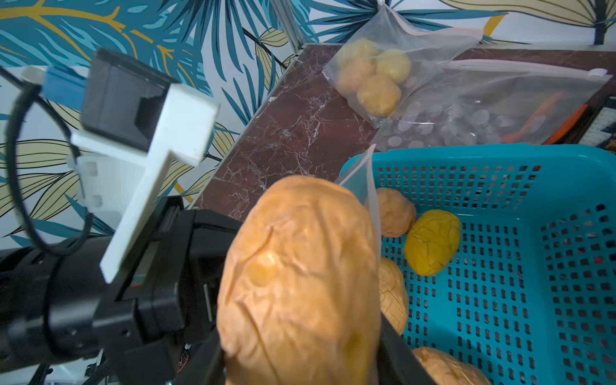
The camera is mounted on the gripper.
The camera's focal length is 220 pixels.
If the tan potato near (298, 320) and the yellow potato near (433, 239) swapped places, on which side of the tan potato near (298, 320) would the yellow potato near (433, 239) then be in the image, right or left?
Left
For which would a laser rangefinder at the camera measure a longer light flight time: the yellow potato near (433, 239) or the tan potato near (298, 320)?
The yellow potato
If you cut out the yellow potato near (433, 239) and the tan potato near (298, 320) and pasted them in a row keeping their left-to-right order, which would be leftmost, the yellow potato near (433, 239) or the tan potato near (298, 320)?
The tan potato
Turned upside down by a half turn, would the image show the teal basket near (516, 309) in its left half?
Yes
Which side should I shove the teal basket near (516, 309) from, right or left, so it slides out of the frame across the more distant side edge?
Right
